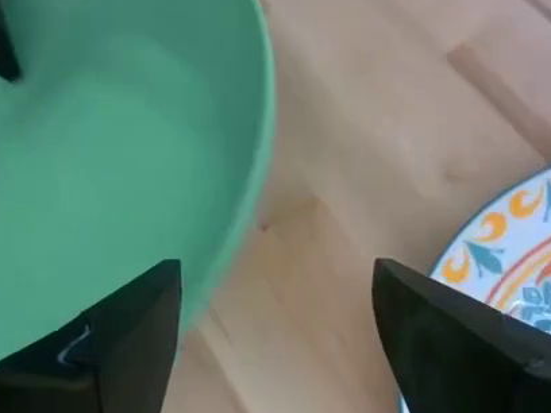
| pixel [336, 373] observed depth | 20.5 centimeters |
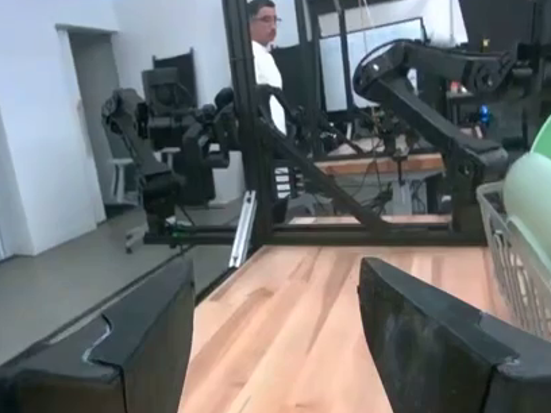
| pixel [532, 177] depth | 30.0 centimeters |
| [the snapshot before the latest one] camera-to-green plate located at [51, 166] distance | 25.0 centimeters |
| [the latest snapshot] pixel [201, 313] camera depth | 59.4 centimeters |
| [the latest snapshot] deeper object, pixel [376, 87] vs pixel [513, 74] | pixel [376, 87] |
